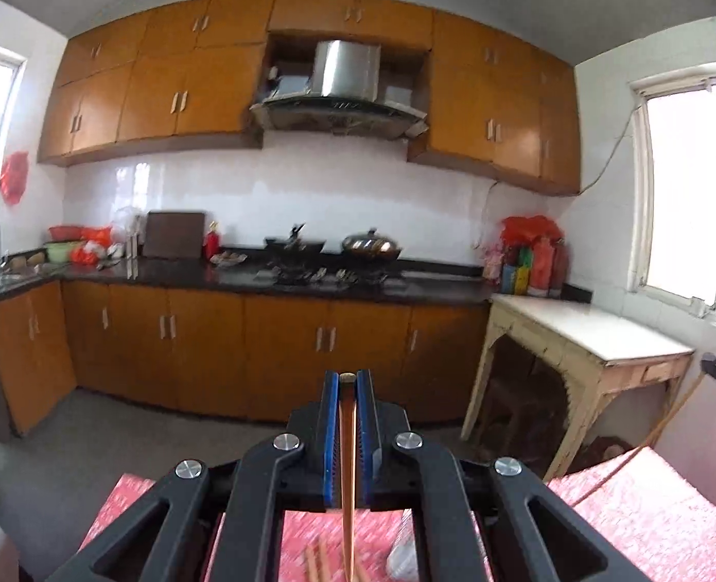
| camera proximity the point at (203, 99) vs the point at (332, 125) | The point at (203, 99). |
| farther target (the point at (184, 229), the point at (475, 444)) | The point at (184, 229). |
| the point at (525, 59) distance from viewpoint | 1.34 m. |
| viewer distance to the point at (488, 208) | 1.88 m. |
